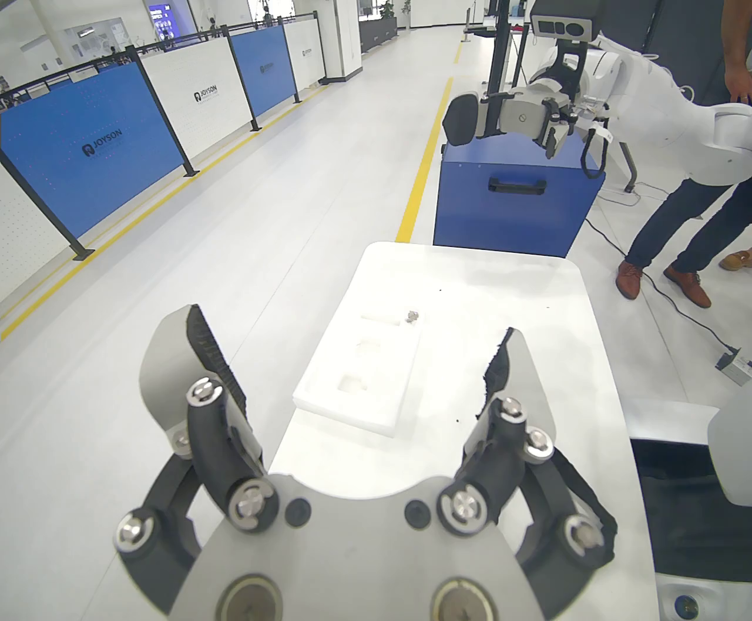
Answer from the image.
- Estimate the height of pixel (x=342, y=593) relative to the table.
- 45.4 centimetres
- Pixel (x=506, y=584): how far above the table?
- 45.1 centimetres
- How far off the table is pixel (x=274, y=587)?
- 45.5 centimetres
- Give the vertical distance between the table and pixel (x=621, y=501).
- 0.0 centimetres
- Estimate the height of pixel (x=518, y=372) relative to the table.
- 43.4 centimetres
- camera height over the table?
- 52.1 centimetres
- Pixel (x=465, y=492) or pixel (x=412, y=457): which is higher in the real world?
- Pixel (x=465, y=492)
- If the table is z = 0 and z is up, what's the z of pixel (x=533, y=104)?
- 44.0 centimetres
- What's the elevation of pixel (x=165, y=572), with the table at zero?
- 44.8 centimetres
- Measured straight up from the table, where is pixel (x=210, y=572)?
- 45.5 centimetres
